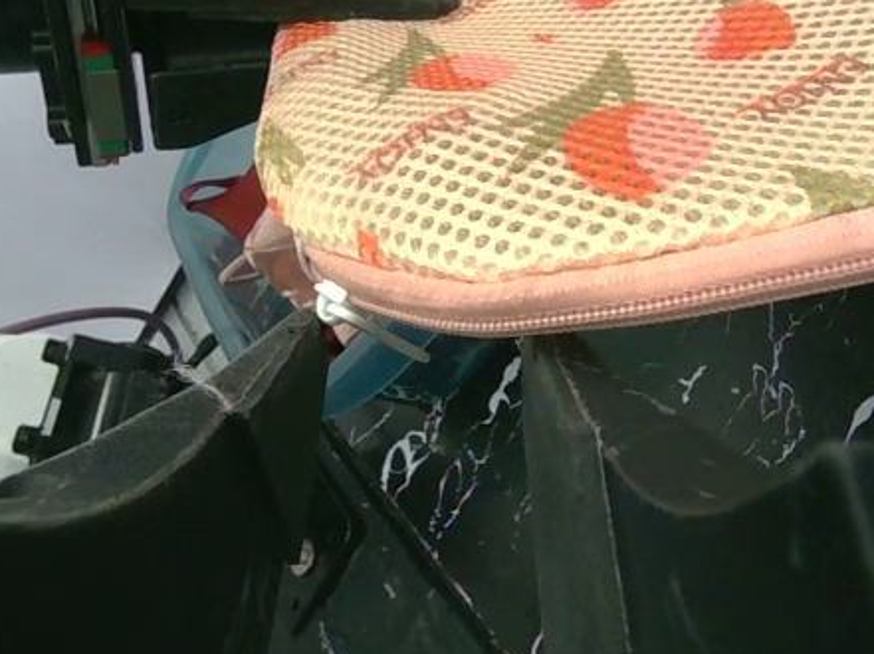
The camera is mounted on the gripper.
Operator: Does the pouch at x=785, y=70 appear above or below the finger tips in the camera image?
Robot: The pouch at x=785, y=70 appears above the finger tips in the camera image.
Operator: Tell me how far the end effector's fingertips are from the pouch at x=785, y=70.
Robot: I'd put it at 74 mm.
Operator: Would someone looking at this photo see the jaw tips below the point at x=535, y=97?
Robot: Yes.
